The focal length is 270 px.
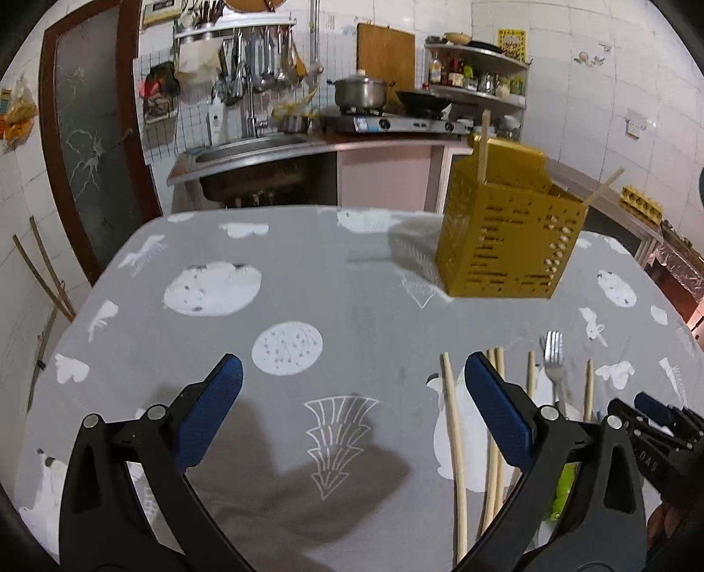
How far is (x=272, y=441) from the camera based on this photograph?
159 mm

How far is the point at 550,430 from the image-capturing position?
0.05 m

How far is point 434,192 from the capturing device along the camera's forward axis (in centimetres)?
135.2

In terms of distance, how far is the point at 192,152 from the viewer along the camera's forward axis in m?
1.01

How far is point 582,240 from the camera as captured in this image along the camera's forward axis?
40.1cm

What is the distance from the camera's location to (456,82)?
1.35 metres

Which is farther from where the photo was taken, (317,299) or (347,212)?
(347,212)

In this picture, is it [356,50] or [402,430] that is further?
[356,50]

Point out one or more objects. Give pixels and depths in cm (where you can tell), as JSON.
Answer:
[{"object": "door", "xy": [92, 131]}, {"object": "fork", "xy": [553, 357], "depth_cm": 21.1}, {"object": "sink", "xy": [247, 149]}, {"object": "yellow perforated utensil holder", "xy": [505, 237], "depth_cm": 23.6}]

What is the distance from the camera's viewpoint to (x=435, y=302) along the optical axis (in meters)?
0.27

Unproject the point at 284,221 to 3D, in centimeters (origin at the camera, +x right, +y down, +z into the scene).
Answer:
(-10.3, -8.9, 39.8)

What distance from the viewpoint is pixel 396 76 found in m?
1.35

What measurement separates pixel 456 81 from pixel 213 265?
1890 mm

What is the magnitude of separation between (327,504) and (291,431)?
5.9cm

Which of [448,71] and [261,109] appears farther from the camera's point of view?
[448,71]

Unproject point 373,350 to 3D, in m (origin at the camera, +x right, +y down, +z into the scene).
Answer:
(0.018, 0.060, 0.227)

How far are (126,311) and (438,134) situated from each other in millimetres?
1436

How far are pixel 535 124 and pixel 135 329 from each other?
7.225 ft
